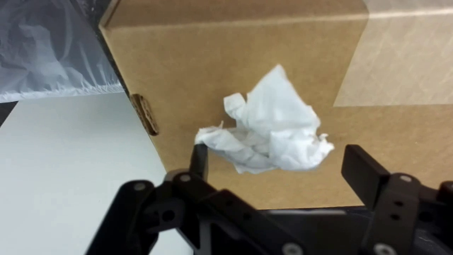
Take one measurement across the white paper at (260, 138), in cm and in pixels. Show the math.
Real size ≈ 5.5 cm
Opposite edges: (230, 161), (307, 105)
Size in the image = √((307 − 230)² + (161 − 105)²) = 95 px
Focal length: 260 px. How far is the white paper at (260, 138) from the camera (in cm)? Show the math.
Depth = focal length × real size / size in the image = 260 × 5.5 / 95 = 15.1 cm
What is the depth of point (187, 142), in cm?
18.4
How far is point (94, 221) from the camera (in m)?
0.549
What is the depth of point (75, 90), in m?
0.459
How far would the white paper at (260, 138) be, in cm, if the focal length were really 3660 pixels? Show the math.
Depth = focal length × real size / size in the image = 3660 × 5.5 / 95 = 211.9 cm
